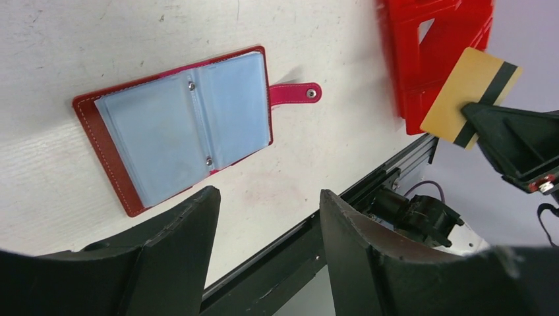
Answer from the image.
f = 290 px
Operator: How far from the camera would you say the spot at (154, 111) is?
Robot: about 20.7 cm
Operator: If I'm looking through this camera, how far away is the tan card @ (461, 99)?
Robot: about 27.0 cm
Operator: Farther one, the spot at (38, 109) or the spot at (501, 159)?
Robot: the spot at (501, 159)
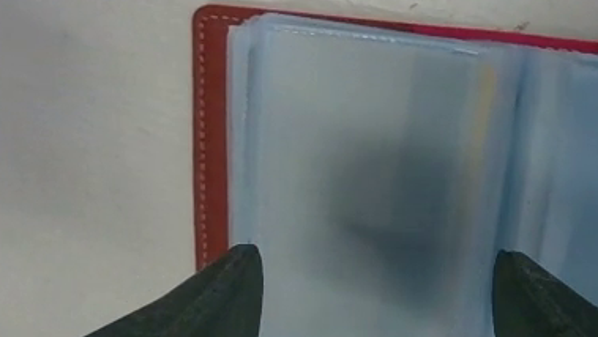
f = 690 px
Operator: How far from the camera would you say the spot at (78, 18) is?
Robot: about 19.9 cm
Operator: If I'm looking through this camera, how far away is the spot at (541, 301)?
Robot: about 10.3 cm
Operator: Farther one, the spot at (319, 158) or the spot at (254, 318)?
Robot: the spot at (319, 158)
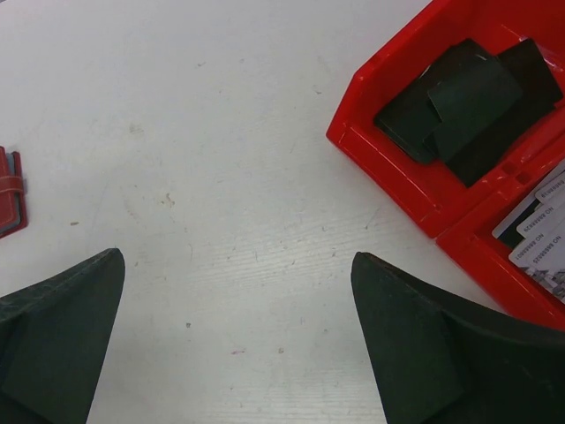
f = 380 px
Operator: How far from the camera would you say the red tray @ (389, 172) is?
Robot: about 30.1 cm
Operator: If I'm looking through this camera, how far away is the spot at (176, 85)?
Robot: about 41.6 cm
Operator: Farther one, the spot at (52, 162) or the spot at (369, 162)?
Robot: the spot at (52, 162)
